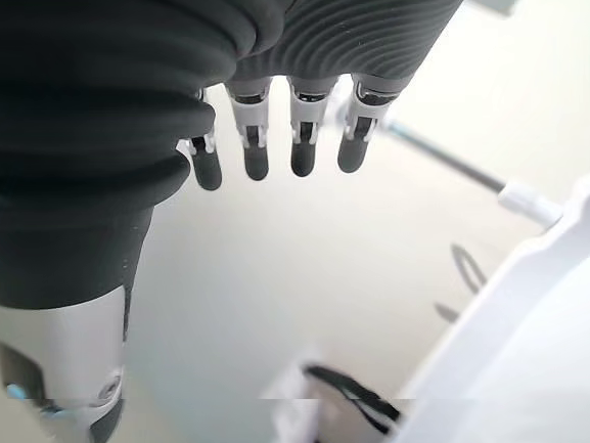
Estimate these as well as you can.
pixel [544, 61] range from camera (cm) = 53.3
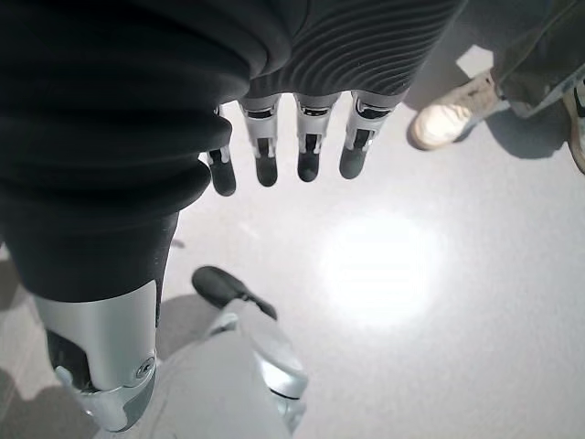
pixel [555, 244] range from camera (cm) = 59.4
